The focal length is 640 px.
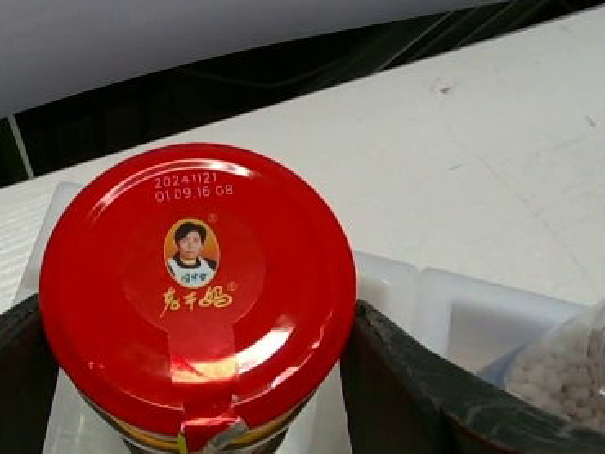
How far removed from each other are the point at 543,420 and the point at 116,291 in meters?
0.080

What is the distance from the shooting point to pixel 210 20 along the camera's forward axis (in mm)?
322

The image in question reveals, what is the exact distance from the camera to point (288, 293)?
128 mm

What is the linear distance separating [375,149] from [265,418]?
0.750 feet

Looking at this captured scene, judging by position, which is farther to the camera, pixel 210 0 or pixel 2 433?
pixel 210 0

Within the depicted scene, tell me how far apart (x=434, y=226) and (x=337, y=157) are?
5.7cm

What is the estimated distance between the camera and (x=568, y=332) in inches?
6.42

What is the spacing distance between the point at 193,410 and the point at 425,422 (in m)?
0.047

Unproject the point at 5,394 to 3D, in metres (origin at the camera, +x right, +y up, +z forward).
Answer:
(-0.051, -0.029, 0.104)

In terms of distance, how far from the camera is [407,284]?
0.210 m

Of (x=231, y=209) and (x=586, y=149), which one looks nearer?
(x=231, y=209)

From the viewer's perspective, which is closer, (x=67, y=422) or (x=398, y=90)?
(x=67, y=422)

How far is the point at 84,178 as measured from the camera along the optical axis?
28.7 cm

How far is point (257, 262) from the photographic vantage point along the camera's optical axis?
132 millimetres

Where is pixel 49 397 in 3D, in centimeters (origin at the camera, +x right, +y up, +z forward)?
(-5.4, -3.6, 13.0)

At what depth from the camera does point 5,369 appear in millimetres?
104

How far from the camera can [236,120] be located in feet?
1.048

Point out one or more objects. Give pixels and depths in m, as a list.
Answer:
- red-lidded jar (193, 281): 0.127 m
